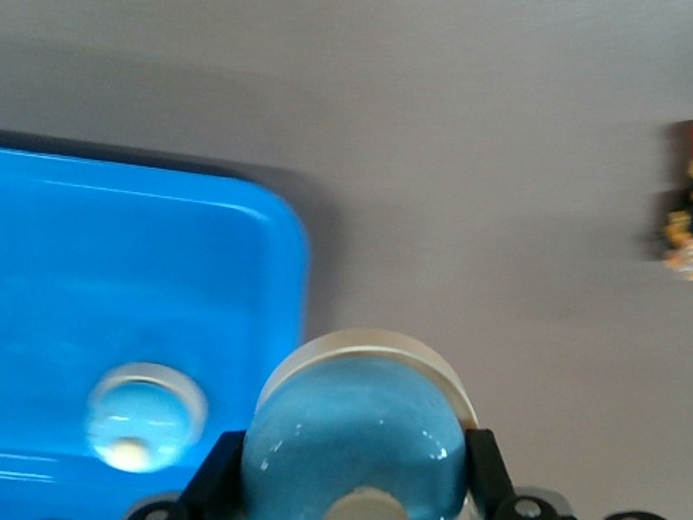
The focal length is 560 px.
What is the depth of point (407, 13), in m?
0.256
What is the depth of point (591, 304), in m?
0.323
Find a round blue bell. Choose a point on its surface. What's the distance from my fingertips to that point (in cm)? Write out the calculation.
Where the fingertips would meet: at (356, 454), depth ≈ 16.4 cm
Round blue bell: at (355, 478), depth ≈ 12.3 cm
Ahead = object depth - fingertip depth = 12.3 - 16.4 = -4.1 cm
Right of the fingertips ≈ 0.3 cm
Down from the fingertips ≈ -0.9 cm
Total distance = sqrt(ahead^2 + right^2 + down^2) = sqrt((-4.1)^2 + 0.3^2 + (-0.9)^2) = 4.2 cm
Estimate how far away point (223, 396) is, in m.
0.343
